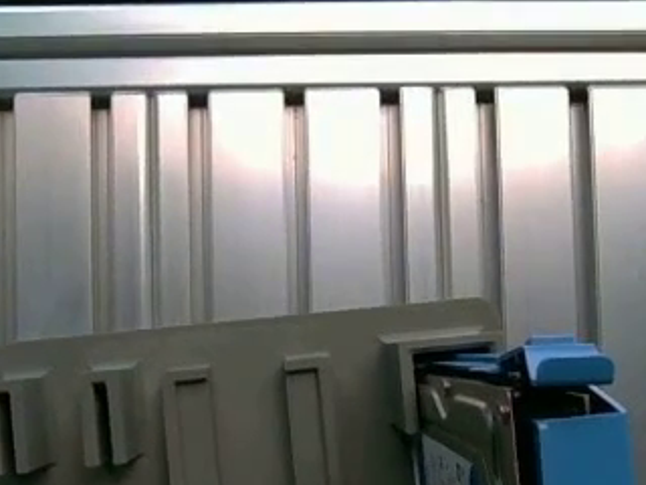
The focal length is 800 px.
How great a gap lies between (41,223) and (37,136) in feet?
0.12

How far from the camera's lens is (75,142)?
33.0 centimetres

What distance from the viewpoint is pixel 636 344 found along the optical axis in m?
0.33

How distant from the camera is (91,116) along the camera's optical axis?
33.4 cm

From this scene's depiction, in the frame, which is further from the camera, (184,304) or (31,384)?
(184,304)

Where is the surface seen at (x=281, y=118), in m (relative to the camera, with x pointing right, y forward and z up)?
(-0.017, 0.335, 0.050)

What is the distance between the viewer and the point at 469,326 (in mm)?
319

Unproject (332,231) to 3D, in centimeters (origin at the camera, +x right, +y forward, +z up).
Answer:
(0.4, 32.8, 0.4)

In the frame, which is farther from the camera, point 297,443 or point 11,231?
point 11,231

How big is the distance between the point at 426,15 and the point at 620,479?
22.7 cm

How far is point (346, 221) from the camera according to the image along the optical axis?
329mm

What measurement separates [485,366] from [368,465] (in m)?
0.12

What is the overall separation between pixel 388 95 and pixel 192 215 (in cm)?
9.5

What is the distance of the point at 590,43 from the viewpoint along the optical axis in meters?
0.34

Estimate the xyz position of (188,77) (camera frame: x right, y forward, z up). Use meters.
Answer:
(-0.055, 0.335, 0.066)

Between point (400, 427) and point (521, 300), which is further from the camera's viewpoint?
point (521, 300)

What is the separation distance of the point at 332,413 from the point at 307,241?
0.07 m

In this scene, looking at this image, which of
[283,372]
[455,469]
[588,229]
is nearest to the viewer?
[455,469]

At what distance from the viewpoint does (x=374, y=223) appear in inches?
12.96

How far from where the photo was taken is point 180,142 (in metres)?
0.33

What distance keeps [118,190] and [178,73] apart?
0.05 meters

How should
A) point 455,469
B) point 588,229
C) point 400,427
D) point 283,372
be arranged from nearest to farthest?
point 455,469 < point 400,427 < point 283,372 < point 588,229

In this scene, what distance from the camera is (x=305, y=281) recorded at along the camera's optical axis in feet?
1.07
